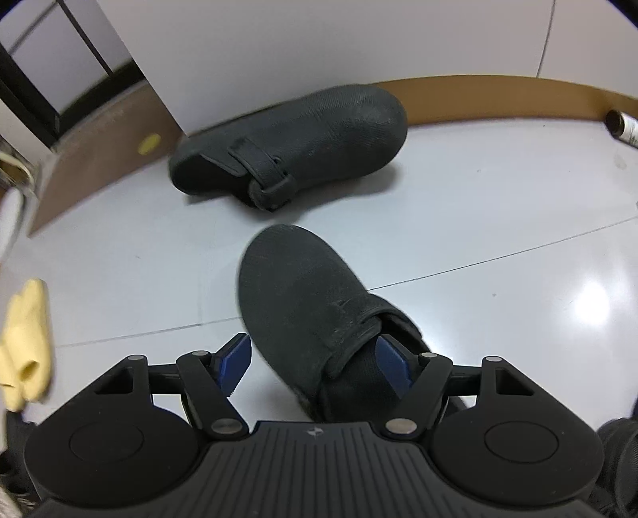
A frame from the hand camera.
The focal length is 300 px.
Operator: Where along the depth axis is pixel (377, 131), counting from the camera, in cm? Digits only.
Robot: 24.1
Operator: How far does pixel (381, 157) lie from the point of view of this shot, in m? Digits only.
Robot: 0.263
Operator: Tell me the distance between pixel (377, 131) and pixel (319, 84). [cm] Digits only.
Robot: 9.8
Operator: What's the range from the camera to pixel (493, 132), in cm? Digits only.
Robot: 34.2
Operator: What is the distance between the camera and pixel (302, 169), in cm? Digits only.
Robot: 26.1
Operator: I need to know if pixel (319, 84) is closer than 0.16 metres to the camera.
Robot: Nope
